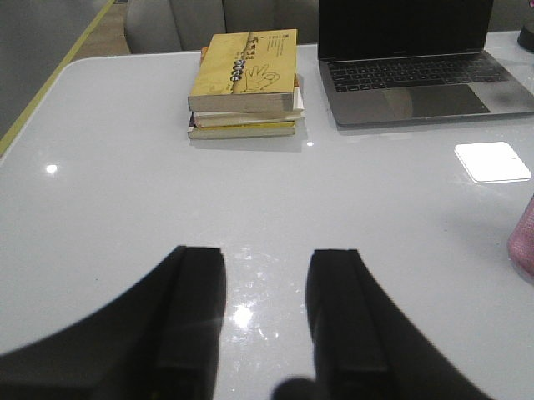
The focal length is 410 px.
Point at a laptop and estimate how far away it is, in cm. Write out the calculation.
Position in the image: (401, 60)
Opposite edges: (319, 62), (498, 62)
Span in pixels = 498 − 319 = 179 px
True span ≈ 30.3 cm
Depth = focal length × true span ÷ span in pixels = 410 × 30.3 ÷ 179 = 69.4 cm
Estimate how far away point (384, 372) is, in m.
0.070
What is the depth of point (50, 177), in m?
0.540
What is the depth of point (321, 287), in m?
0.095
